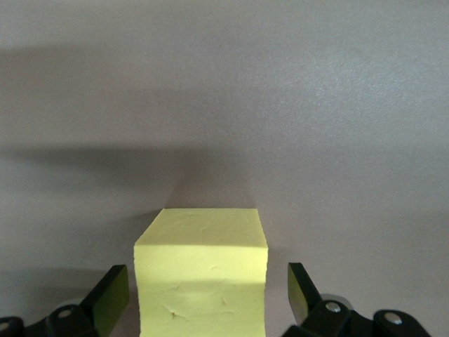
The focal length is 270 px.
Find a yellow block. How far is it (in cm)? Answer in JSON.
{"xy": [200, 258], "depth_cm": 12.0}
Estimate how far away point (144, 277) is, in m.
0.121
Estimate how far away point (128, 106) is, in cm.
17.0
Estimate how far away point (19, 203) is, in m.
0.180
